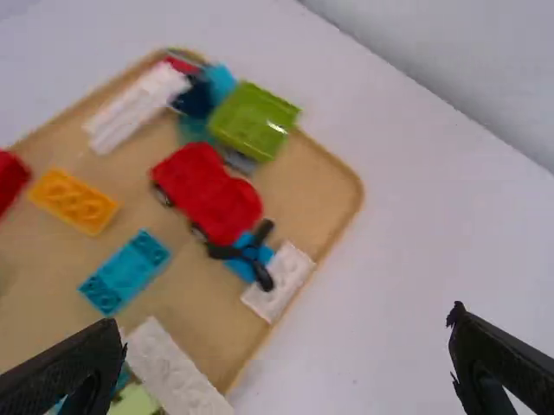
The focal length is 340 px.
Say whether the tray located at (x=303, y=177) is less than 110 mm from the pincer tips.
Nope

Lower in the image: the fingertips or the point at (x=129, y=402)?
The point at (x=129, y=402)

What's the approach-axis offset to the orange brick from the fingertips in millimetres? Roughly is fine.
171 mm

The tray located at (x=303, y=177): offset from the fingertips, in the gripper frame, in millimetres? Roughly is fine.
Right 18 mm, down 47 mm and forward 248 mm

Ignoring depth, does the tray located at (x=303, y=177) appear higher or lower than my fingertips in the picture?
Higher

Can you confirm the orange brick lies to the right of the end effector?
Nope

